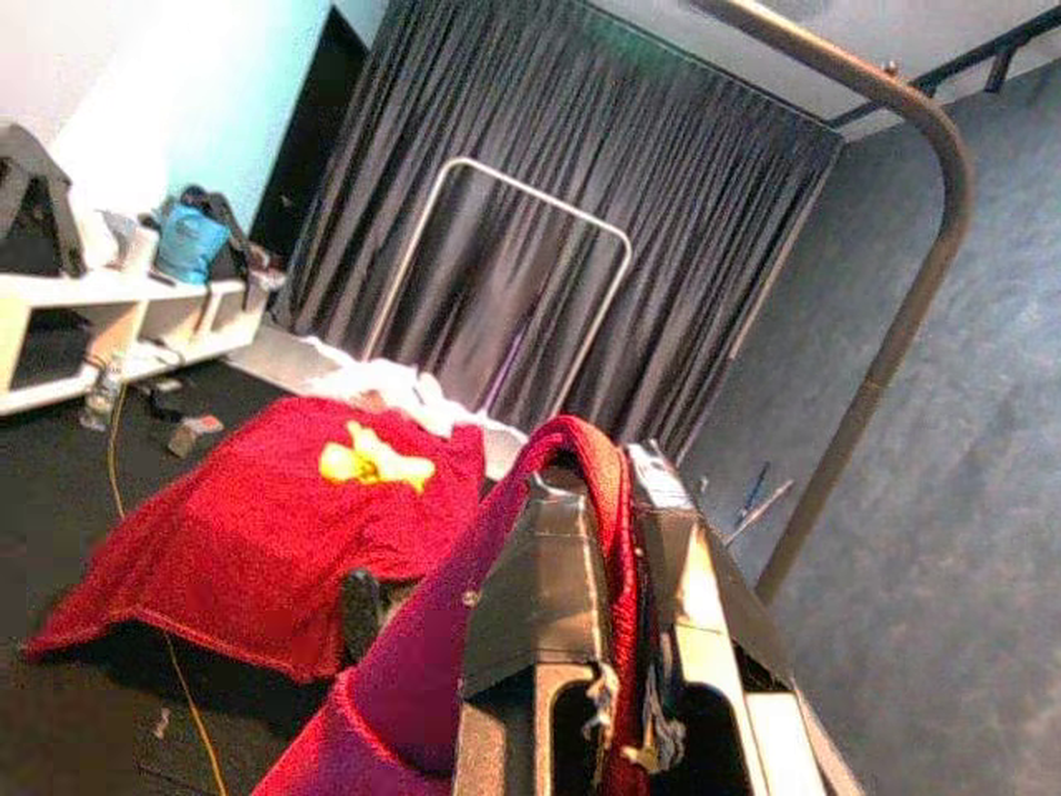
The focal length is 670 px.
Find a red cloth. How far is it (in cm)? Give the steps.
Pixel: (234, 559)
Endpoints: (186, 478), (339, 622)
Size in the image = sqrt((339 - 186)^2 + (622 - 478)^2) = 210 px
True size: about 40.8 cm
Depth = focal length * true size / size in the image = 670 * 40.8 / 210 = 130.2 cm
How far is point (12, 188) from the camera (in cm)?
158.1
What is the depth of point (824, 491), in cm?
51.0
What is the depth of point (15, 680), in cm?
116.5
